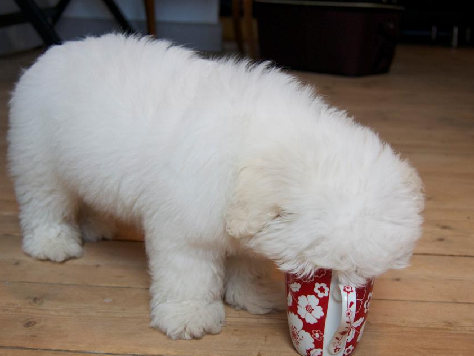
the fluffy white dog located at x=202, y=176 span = 44.6 centimetres
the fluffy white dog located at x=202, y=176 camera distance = 96.8 centimetres
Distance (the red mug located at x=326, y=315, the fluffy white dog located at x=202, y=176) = 18.7 centimetres
